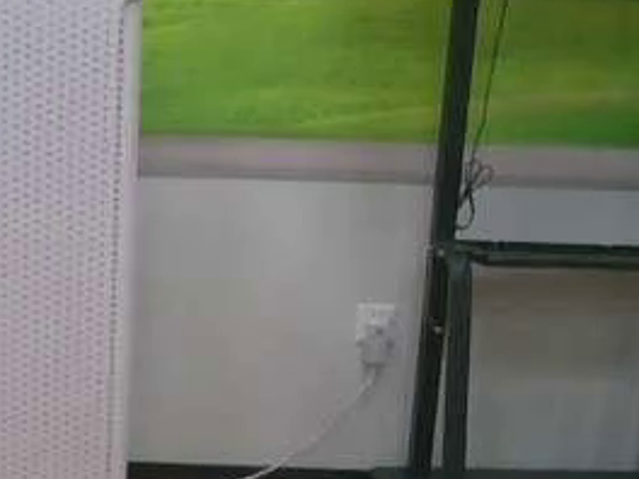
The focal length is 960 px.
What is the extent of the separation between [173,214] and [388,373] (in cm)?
58.5

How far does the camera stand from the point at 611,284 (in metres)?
2.165

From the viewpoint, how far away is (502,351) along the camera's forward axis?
7.054 ft

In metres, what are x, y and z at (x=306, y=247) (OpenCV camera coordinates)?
(-0.032, 0.021, 2.053)

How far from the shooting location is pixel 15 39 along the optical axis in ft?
4.600

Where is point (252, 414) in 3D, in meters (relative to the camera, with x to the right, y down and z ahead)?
(-0.146, 0.388, 2.085)

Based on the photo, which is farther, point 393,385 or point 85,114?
point 393,385

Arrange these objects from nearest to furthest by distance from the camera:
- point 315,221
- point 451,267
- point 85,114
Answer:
point 85,114 < point 451,267 < point 315,221

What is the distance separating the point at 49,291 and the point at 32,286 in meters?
0.028

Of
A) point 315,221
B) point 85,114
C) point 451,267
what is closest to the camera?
point 85,114

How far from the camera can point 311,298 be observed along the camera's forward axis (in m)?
2.070

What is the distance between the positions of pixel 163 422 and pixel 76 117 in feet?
2.821

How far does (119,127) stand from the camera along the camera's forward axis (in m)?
1.448

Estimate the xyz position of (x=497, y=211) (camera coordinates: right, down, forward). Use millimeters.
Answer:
(363, -52, 2108)

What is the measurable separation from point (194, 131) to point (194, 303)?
0.362m

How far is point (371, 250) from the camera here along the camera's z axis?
6.813 feet

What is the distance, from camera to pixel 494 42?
205.5cm

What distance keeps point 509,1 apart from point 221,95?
0.602 metres

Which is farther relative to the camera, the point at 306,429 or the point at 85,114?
the point at 306,429

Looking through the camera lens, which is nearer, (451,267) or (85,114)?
(85,114)

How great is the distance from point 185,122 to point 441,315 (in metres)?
0.649

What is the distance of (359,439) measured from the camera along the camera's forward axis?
213.0 centimetres

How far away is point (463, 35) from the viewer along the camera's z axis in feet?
6.254
